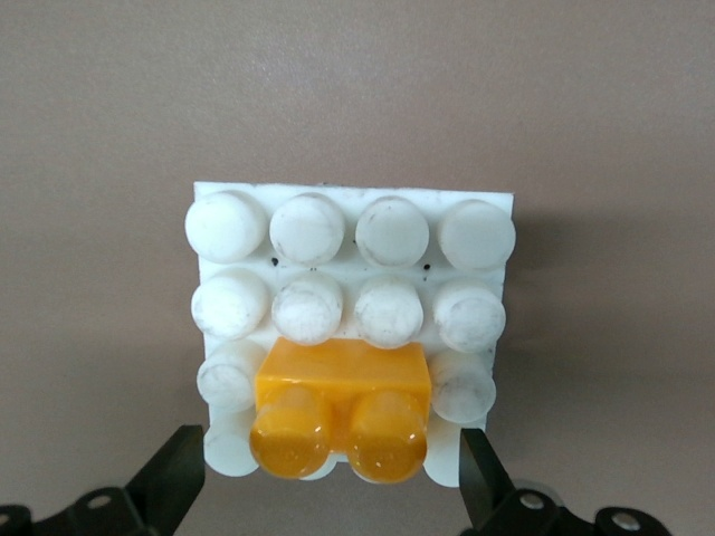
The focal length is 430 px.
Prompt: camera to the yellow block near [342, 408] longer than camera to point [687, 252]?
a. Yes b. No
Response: b.

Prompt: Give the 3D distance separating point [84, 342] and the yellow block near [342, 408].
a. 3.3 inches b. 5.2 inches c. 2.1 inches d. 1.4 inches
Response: b.

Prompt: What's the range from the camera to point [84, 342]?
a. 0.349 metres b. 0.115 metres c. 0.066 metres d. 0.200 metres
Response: d.

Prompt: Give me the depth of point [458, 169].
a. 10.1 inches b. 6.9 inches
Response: b.

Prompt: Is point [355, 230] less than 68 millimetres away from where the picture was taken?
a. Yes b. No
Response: b.

